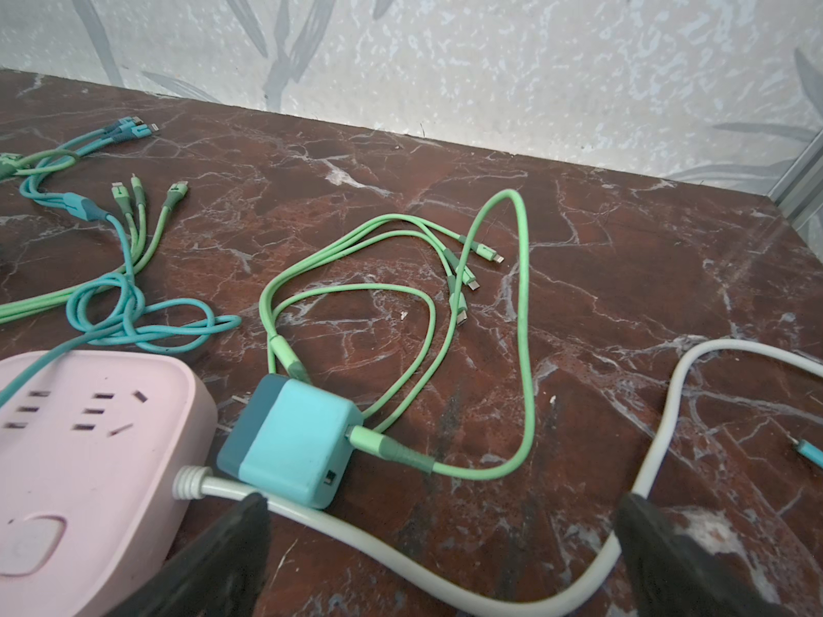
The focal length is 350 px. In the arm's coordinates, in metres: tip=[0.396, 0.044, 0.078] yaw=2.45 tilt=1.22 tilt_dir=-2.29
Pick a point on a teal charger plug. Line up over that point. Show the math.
Teal charger plug: at (288, 448)
Spot straight below the gripper: (421, 559)
Offset right in the picture ≈ -0.055 m
Offset up in the picture ≈ 0.031 m
Picture right, in the arm's axes = (cos(yaw), sin(yaw)) = (cos(2.45), sin(2.45)) = (-0.770, 0.638)
Picture up, in the arm's axes = (-sin(yaw), cos(yaw)) = (-0.638, -0.770)
Move = offset right * picture right + offset up * picture up = -0.055 * (-0.770, 0.638) + 0.031 * (-0.638, -0.770) = (0.023, -0.059) m
Target = tip + move = (0.396, 0.044) + (0.023, -0.059) = (0.419, -0.015) m
Distance to move = sqrt(0.023^2 + (-0.059)^2) = 0.063 m
Already lined up (within 0.02 m)? 0.063 >= 0.02, so no
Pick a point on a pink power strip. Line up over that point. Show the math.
Pink power strip: at (68, 508)
Spot straight below the gripper: (421, 559)
Offset right in the picture ≈ -0.124 m
Offset up in the picture ≈ 0.008 m
Picture right, in the arm's axes = (cos(yaw), sin(yaw)) = (cos(2.45), sin(2.45)) = (-0.770, 0.638)
Picture up, in the arm's axes = (-sin(yaw), cos(yaw)) = (-0.638, -0.770)
Move = offset right * picture right + offset up * picture up = -0.124 * (-0.770, 0.638) + 0.008 * (-0.638, -0.770) = (0.090, -0.085) m
Target = tip + move = (0.396, 0.044) + (0.090, -0.085) = (0.486, -0.041) m
Distance to move = sqrt(0.090^2 + (-0.085)^2) = 0.124 m
Already lined up (within 0.02 m)? 0.124 >= 0.02, so no
